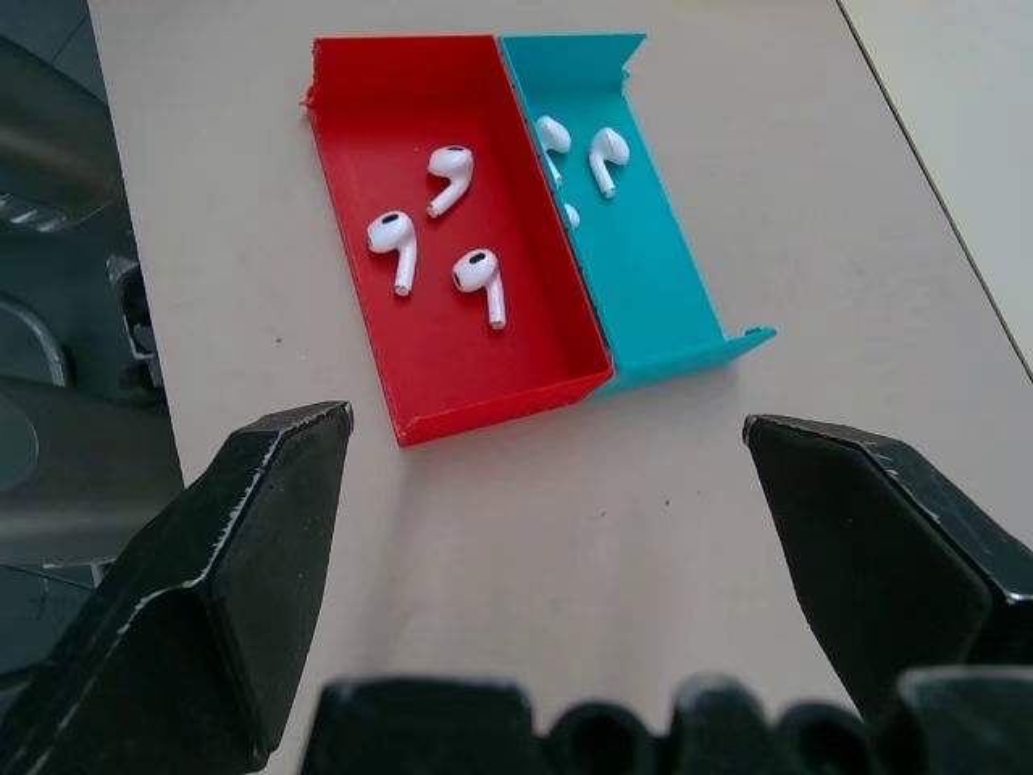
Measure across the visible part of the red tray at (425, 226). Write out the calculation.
Real size ≈ 7.8 cm
Endpoints: (346, 248), (550, 192)
Size in pixels = √((550 - 346)² + (248 - 192)²) = 212 px
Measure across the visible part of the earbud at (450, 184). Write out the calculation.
Real size ≈ 2.4 cm
Endpoints: (450, 146), (450, 207)
Size in pixels = 207 - 146 = 61 px
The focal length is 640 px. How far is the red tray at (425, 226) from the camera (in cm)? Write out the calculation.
Depth = focal length × real size / size in pixels = 640 × 7.8 / 212 = 23.5 cm
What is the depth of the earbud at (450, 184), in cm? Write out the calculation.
Depth = focal length × real size / size in pixels = 640 × 2.4 / 61 = 25.2 cm
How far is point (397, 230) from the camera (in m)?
0.232
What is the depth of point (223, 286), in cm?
22.2
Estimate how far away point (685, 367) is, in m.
0.248
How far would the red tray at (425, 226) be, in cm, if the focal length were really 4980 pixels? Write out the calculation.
Depth = focal length × real size / size in pixels = 4980 × 7.8 / 212 = 183.2 cm
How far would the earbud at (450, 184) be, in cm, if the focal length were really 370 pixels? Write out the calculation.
Depth = focal length × real size / size in pixels = 370 × 2.4 / 61 = 14.6 cm
